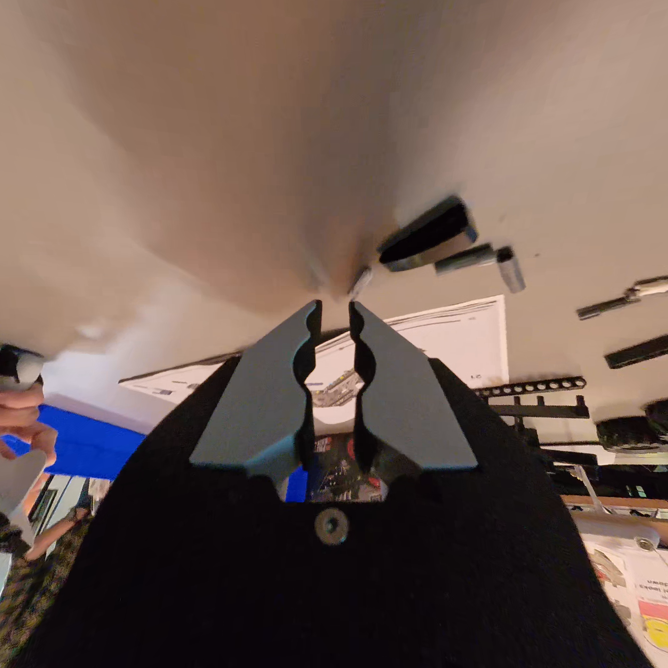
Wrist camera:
which one is more distant the small grey pin seen at (359, 280) or the table seen at (253, 144)
1) the table 2) the small grey pin
Answer:
2
Estimate, in the real 3D scene, the distance from the small grey pin seen at (359, 280) to the table seen at (253, 144).
1) 72 mm 2) 40 mm 3) 23 mm
Answer:
1
Give me the depth of the tyre seen at (632, 434).
1) 528 mm 2) 270 mm
Answer:
2
Give me the depth of the long black beam seen at (531, 387).
1) 383 mm 2) 230 mm
Answer:
2
Tell me how far into the scene the surface at (66, 392) sits, measured from the camera.
1) 780 mm 2) 1600 mm 3) 380 mm
Answer:
3
Now find how far the tyre seen at (632, 434) is from the long black beam seen at (531, 387).
1) 234 mm 2) 141 mm
Answer:
2
